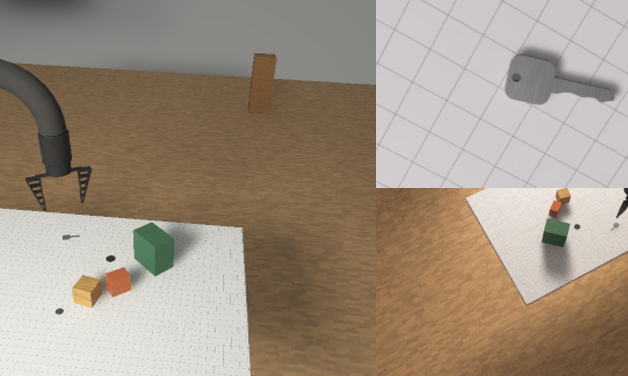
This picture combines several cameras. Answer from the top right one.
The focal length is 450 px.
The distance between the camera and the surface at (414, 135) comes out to 20.8 cm.
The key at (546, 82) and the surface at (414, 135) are 6.5 cm apart.
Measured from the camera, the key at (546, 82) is 19.5 cm away.
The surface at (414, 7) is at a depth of 19.4 cm.
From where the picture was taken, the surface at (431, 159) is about 21.1 cm away.
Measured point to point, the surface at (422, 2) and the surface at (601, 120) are 9.4 cm apart.
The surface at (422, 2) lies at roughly 19.3 cm from the camera.
